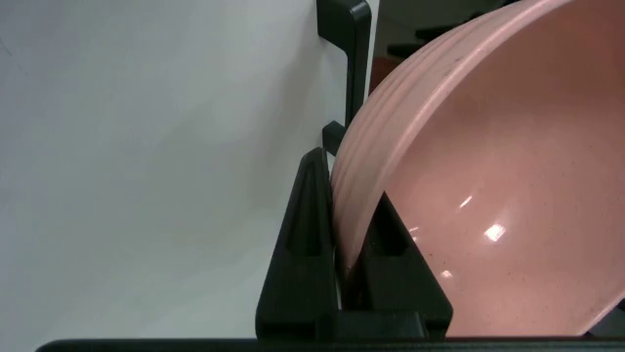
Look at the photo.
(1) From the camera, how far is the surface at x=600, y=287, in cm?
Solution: 14.9 centimeters.
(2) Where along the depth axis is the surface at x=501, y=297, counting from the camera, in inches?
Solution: 6.3 inches.
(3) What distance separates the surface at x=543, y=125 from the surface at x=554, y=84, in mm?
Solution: 22 millimeters.
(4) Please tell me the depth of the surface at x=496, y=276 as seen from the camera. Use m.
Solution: 0.162 meters.
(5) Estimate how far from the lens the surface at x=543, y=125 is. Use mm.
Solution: 145 millimeters.
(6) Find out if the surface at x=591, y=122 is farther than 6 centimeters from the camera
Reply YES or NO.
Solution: YES.
